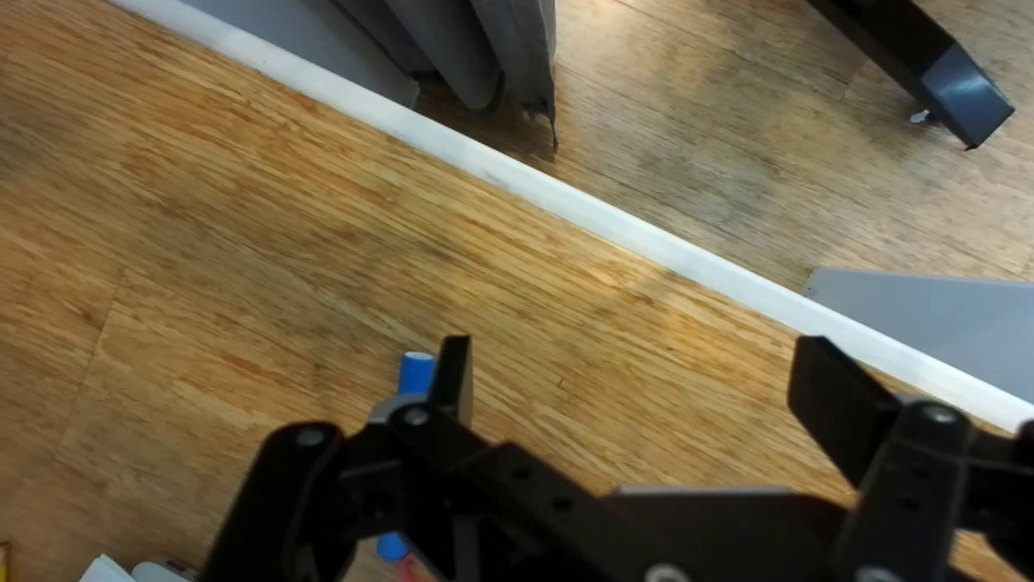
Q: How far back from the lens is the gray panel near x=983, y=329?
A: 54.1 centimeters
